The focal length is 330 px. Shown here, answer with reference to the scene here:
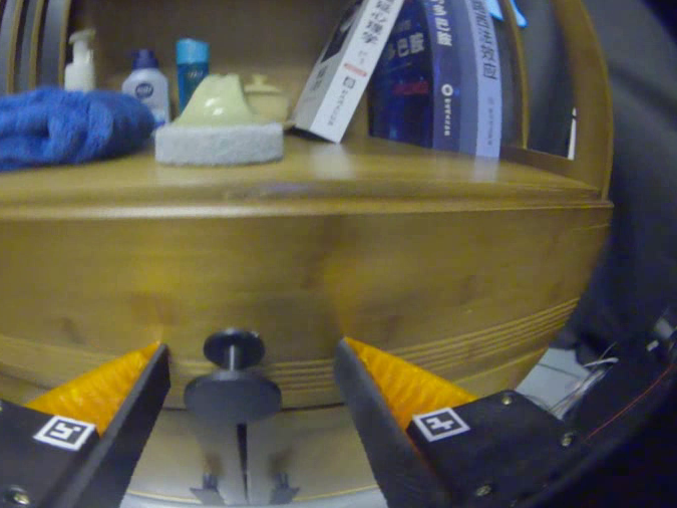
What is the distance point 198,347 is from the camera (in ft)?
0.458

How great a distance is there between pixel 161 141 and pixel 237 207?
0.072m

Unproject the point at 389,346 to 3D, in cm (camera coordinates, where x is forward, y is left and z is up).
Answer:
(17.2, -3.0, -5.7)

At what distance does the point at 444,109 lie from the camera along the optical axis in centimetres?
29.6

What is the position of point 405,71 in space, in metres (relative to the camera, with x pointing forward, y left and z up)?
(0.323, -0.093, 0.234)

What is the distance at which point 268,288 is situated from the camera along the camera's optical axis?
0.441 ft

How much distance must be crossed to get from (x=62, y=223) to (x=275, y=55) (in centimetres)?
42.9

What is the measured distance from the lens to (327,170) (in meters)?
0.151

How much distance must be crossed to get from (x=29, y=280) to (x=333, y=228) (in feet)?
0.473

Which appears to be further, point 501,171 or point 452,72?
point 452,72

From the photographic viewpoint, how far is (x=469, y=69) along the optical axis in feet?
0.864

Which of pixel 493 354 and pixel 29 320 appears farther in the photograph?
pixel 493 354

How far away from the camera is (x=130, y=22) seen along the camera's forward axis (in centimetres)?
28.7

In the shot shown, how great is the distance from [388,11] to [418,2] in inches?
1.76

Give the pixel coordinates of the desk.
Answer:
(404, 176)

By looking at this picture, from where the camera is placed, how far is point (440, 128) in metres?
0.305

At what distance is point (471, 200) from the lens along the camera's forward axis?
0.484 feet

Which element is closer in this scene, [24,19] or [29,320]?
[29,320]
